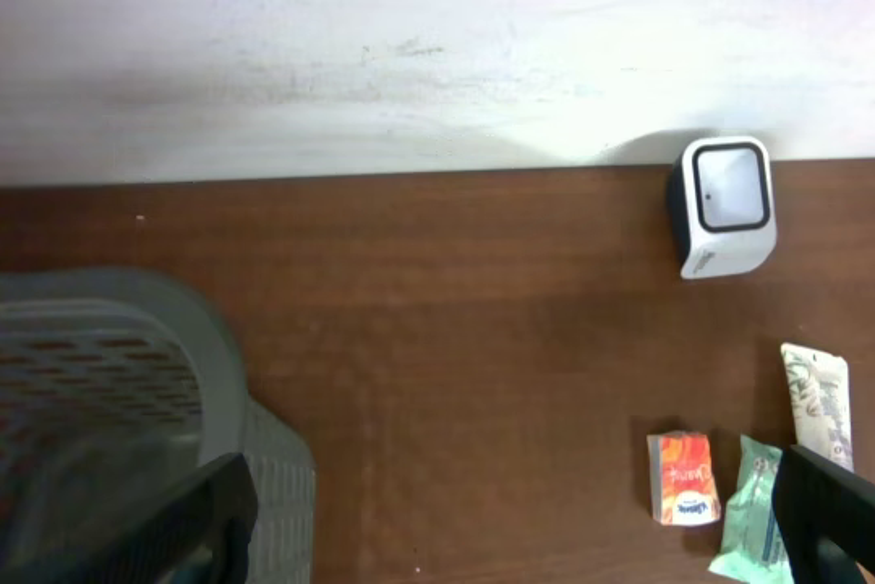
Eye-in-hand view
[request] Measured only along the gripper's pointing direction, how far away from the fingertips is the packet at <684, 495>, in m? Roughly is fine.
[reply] 0.26
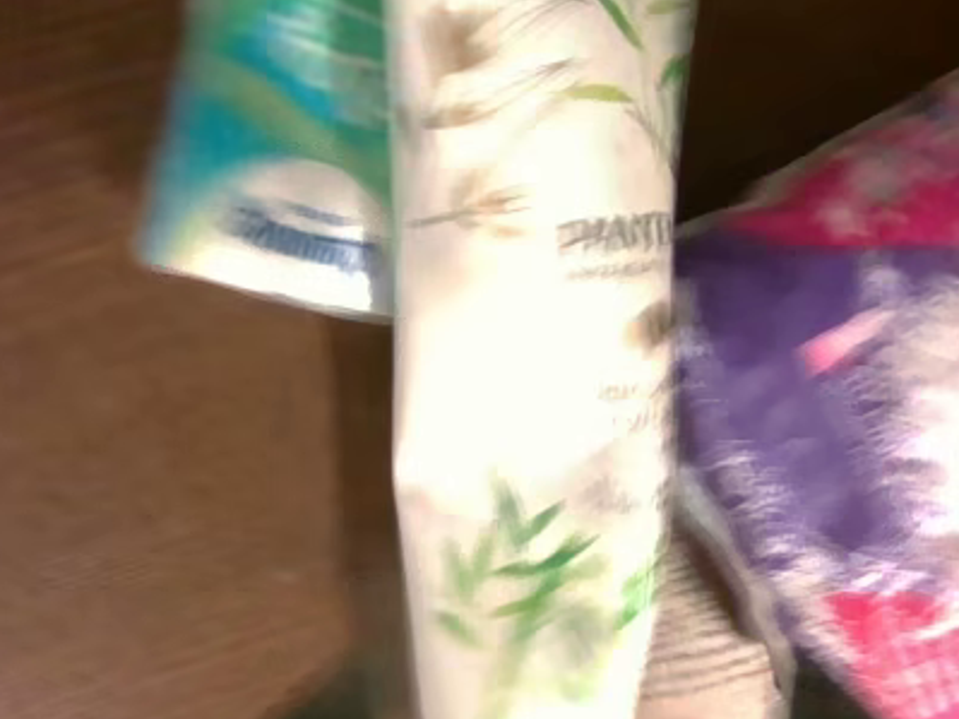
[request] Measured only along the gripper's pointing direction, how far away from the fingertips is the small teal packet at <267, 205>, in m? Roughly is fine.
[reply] 0.08
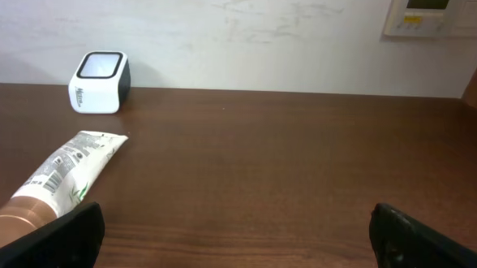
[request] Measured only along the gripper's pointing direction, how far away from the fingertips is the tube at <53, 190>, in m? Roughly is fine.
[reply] 0.14
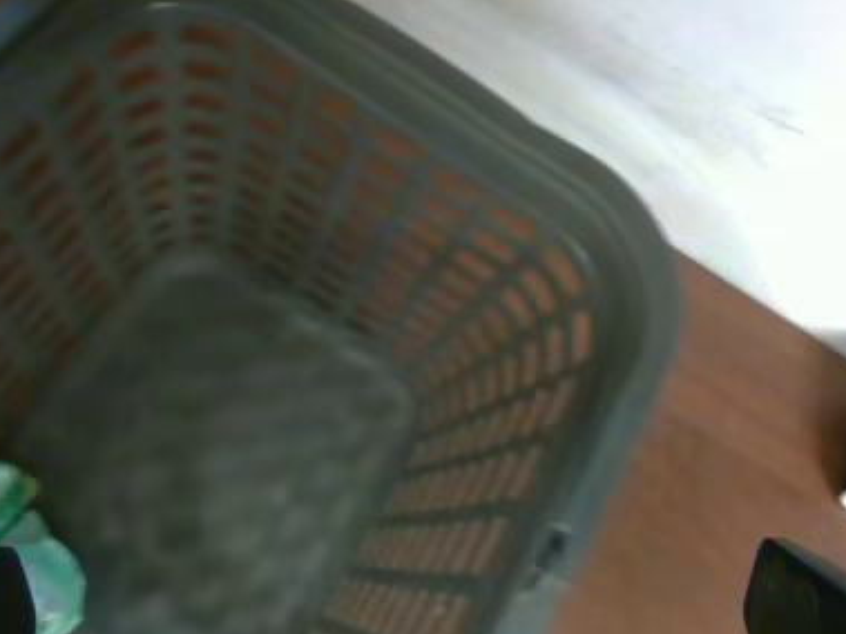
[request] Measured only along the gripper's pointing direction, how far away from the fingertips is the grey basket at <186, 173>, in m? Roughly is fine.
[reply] 0.37
